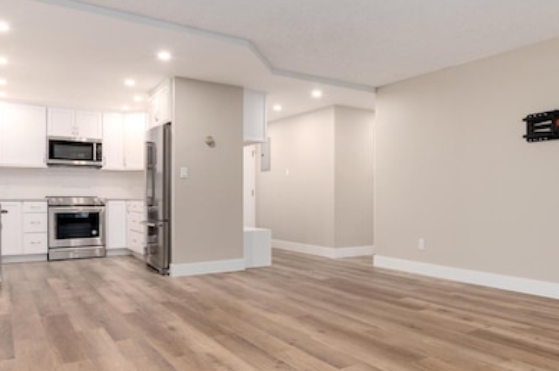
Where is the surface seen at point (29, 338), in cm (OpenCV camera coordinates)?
(-158, 98, 299)

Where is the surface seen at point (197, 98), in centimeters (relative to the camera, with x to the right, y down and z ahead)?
(-97, -104, 558)

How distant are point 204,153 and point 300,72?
152 centimetres

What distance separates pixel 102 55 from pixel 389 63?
9.67 ft

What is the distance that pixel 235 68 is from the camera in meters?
5.01

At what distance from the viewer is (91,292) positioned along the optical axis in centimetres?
443

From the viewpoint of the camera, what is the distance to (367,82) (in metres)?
5.82

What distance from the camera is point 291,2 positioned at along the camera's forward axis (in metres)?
3.48

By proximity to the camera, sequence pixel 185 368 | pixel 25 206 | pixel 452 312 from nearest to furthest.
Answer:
pixel 185 368, pixel 452 312, pixel 25 206

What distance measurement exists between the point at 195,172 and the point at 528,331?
3.93 meters

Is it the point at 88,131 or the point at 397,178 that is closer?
the point at 397,178

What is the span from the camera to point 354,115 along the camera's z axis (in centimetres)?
717

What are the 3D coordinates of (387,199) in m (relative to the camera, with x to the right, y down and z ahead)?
(1.43, 0.19, 5.80)

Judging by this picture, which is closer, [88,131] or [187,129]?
[187,129]

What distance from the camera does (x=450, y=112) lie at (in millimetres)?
4986

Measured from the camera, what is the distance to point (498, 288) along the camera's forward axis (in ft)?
14.2

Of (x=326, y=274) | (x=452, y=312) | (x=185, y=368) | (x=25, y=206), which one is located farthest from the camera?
(x=25, y=206)

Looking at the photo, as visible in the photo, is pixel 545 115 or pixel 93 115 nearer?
pixel 545 115

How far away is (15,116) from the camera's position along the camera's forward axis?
22.6 feet

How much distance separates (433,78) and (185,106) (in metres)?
2.94

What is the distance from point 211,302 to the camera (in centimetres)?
393

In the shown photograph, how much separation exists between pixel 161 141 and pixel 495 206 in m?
3.82

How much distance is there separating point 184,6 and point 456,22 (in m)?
2.22
